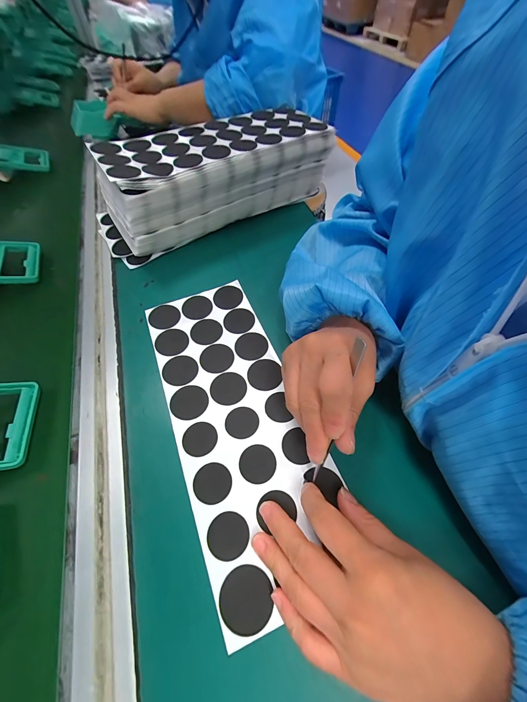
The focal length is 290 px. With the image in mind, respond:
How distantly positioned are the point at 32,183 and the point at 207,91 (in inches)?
15.15

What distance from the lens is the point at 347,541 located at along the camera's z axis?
163 mm

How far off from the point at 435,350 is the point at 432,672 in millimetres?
162

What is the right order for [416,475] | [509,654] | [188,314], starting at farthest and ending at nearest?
[188,314]
[416,475]
[509,654]

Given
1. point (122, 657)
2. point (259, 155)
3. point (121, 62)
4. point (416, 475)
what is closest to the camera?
point (122, 657)

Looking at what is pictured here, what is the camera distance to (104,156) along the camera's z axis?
1.077ft

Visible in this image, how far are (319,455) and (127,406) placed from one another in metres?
0.178

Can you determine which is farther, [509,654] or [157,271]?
[157,271]

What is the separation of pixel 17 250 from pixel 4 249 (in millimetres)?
13

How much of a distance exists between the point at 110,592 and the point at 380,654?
167 mm

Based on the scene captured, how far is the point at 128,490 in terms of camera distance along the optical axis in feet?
0.740

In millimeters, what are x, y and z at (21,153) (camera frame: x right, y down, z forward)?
(-455, -372, 541)

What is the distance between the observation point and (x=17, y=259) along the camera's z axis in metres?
0.396

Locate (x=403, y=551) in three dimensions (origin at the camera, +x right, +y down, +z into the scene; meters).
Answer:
(0.084, 0.121, 0.173)

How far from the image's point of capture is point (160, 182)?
31.8cm

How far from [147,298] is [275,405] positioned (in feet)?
0.670

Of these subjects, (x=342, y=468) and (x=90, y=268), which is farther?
(x=90, y=268)

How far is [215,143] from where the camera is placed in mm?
364

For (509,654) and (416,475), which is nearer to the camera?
(509,654)

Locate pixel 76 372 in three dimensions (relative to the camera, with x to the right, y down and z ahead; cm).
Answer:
(-19.3, 2.2, 29.7)

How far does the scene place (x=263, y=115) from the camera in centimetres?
42.5

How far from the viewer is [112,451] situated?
0.242 m

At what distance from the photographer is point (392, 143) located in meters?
0.257
